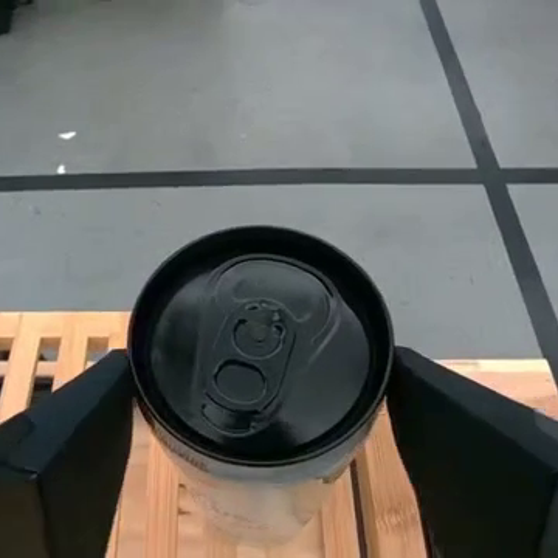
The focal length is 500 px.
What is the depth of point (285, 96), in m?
1.997
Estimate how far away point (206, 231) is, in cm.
164.5
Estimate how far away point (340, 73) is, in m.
2.074
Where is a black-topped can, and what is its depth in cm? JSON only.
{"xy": [259, 341], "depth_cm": 10.7}
